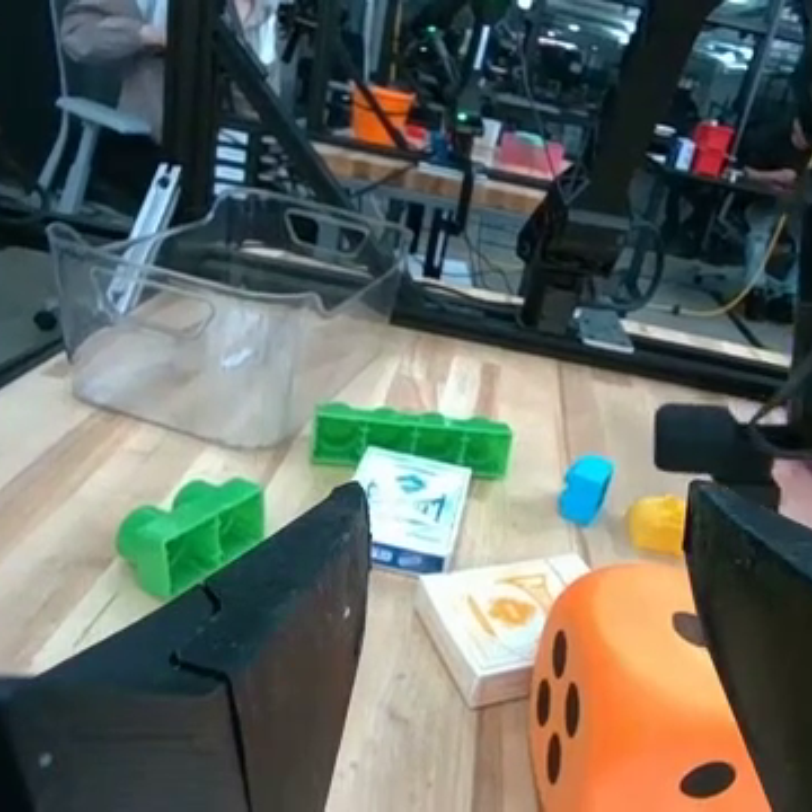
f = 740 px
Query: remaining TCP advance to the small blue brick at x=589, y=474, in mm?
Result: It's 310mm.
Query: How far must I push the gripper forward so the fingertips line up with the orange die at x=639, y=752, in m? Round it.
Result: It's 0.08m.
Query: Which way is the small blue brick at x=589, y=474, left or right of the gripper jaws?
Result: Right, as far as I can tell.
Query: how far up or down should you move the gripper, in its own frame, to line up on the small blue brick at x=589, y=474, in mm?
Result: Move 146mm down.
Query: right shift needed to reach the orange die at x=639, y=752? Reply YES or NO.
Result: YES.
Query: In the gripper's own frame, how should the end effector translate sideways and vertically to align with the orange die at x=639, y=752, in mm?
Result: Shift 41mm right and 126mm down.
